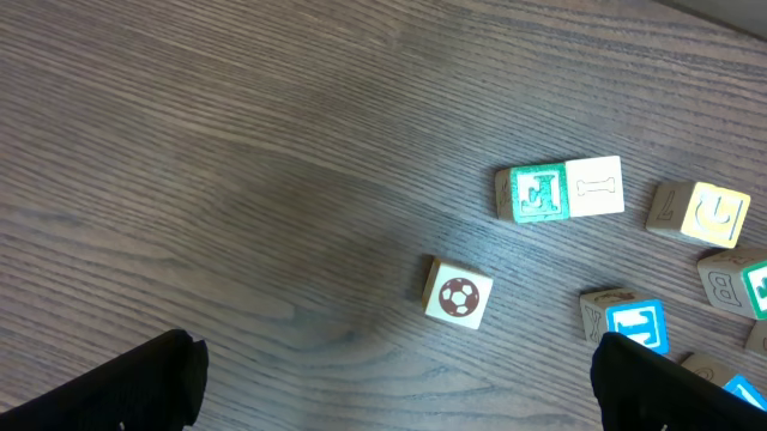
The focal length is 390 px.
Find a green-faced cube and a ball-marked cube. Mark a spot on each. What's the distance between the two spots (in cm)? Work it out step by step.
Green-faced cube: at (734, 271), depth ~ 21.3 cm
Ball-marked cube: at (457, 292), depth ~ 21.1 cm
Offset across the image ~ 15.4 cm
Depth offset = 21.3 - 21.1 = 0.2 cm
Straight-line distance = sqrt(offset across the image**2 + depth offset**2) = sqrt(15.4**2 + 0.2**2) = 15.4 cm
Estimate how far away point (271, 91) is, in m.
0.240
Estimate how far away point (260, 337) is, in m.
0.243
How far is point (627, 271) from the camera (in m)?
0.240
